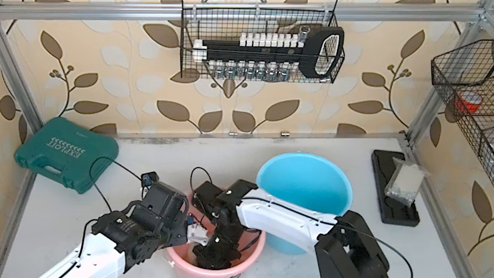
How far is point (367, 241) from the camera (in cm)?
58.4
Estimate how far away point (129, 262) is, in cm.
55.3
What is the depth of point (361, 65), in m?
1.065
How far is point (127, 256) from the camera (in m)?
0.547
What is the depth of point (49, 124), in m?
1.211
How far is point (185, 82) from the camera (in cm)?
111.3
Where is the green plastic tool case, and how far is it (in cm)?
(72, 150), 112.3 cm
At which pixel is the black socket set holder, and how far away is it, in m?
(318, 52), 0.853 m
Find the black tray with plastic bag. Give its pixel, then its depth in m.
(399, 182), 1.040 m
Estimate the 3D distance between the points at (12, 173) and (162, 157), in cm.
43.0
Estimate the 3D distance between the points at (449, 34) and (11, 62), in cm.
114.6
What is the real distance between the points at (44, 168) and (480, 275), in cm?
119.9
